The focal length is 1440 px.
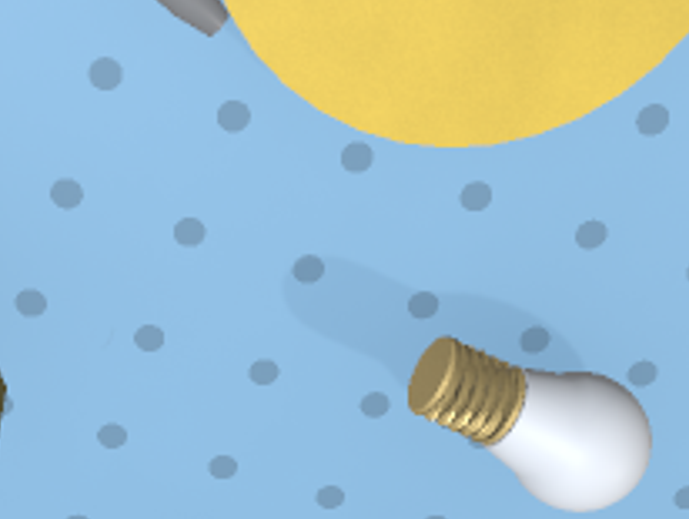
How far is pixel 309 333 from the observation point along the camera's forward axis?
0.289m

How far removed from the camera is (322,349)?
0.291 metres

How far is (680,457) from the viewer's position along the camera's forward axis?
31.2cm

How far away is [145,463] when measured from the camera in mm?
298

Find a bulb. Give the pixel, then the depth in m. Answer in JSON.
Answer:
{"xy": [540, 423], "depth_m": 0.277}

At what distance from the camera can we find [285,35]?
0.844ft
